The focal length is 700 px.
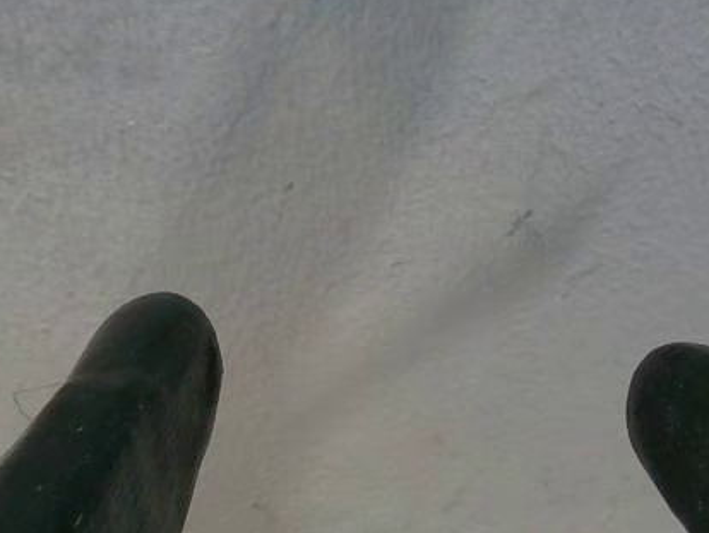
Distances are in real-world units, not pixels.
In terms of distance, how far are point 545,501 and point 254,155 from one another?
188 mm

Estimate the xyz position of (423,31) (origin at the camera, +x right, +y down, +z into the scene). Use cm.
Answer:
(1.5, -4.9, 15.1)

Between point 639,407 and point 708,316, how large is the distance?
0.136 meters

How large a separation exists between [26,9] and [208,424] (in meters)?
0.090

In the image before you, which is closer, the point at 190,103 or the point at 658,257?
the point at 190,103

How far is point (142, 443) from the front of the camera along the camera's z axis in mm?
71

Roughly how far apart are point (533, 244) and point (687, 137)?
1.85 inches

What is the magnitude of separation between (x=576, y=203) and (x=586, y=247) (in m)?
0.017

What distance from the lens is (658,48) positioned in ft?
0.523

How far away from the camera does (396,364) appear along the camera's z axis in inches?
8.34

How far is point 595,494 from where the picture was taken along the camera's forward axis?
27.0cm

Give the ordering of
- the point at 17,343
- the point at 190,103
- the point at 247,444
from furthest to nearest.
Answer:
the point at 247,444 → the point at 17,343 → the point at 190,103

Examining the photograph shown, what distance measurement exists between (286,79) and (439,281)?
0.072 meters

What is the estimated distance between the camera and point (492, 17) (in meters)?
0.151

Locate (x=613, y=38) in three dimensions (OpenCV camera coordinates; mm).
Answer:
(58, -51, 157)

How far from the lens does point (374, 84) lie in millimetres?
156

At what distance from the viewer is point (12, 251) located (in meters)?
0.167

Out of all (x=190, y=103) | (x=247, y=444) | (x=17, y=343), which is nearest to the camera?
(x=190, y=103)

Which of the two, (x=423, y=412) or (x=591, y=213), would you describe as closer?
(x=591, y=213)

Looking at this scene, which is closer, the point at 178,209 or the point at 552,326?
the point at 178,209

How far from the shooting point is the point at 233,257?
17.9cm

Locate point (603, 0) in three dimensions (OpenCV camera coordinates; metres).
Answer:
(0.054, -0.057, 0.151)

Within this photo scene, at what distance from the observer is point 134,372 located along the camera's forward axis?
7.9 centimetres
